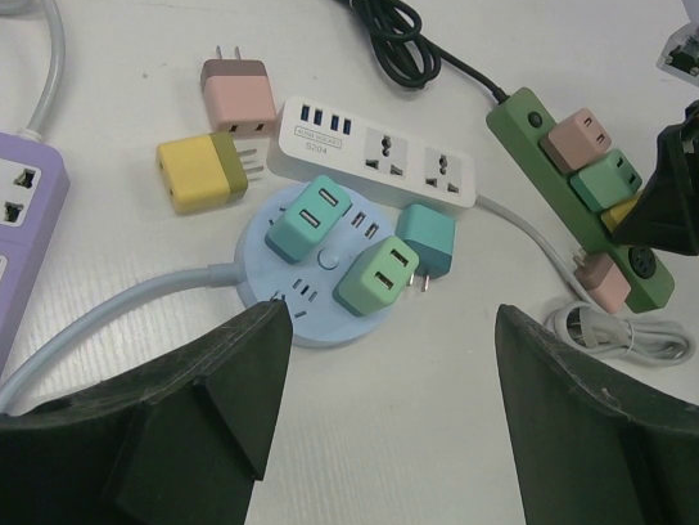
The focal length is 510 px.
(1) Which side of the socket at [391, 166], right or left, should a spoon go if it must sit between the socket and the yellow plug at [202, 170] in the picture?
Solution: Left.
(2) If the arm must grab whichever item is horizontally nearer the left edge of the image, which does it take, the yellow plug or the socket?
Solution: The yellow plug.
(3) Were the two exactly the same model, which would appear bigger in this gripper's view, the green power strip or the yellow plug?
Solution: The yellow plug.
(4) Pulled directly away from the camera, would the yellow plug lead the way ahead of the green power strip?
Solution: No.
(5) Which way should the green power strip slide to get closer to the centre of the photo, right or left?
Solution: Left.
